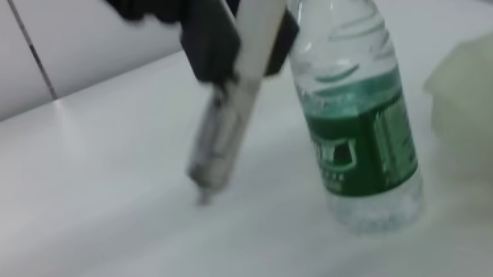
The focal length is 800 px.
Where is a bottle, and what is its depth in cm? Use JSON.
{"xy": [344, 62], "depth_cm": 43.0}
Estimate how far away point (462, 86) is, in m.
0.527
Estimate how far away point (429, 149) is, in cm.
55.8
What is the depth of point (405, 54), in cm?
71.7
